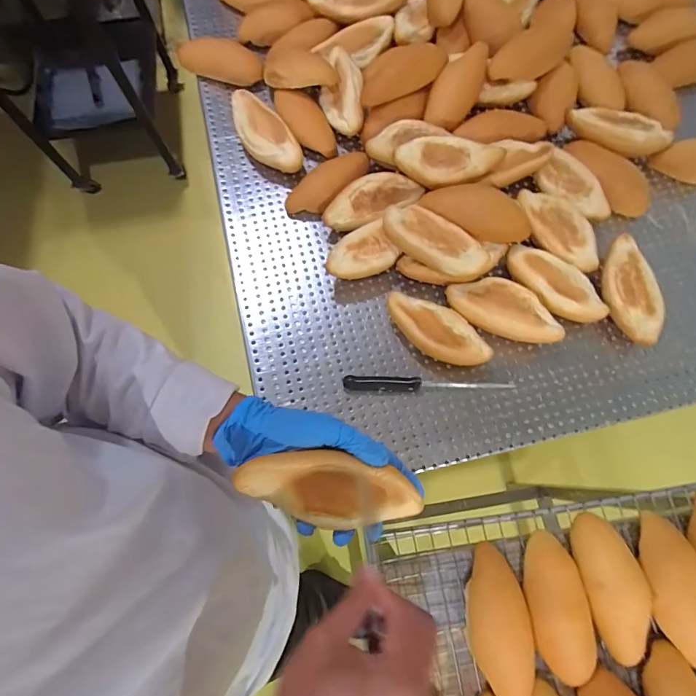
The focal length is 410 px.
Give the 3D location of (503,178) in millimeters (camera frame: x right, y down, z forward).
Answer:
(219, -238, 577)

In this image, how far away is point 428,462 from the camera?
502 mm

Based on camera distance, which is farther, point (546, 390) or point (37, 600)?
point (546, 390)

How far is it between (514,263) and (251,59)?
531 mm

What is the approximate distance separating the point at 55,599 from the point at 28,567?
0.081ft

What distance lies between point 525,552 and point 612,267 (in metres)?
0.380

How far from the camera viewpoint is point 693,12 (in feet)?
2.128

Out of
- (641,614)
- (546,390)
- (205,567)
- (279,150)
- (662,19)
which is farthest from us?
(662,19)

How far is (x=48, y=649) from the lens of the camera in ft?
0.614

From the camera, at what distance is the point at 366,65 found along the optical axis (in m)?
0.651

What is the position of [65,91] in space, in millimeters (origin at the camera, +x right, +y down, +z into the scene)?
(-961, -872, 1403)

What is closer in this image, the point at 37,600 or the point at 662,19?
the point at 37,600

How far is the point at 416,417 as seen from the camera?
520mm

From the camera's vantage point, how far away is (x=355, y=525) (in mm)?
335

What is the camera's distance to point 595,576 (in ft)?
1.401

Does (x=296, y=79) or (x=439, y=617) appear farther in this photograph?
(x=296, y=79)

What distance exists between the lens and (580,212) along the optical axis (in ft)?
1.820

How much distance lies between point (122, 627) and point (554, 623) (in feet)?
1.321

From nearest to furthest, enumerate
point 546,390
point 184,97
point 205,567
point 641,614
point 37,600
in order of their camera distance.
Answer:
point 37,600, point 205,567, point 641,614, point 546,390, point 184,97

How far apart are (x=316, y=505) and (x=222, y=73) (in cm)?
69.2

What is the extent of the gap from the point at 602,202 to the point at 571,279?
12.6 centimetres

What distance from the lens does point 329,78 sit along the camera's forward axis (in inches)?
23.82

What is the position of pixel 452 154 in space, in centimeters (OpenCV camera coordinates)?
(13.8, -25.5, 54.4)
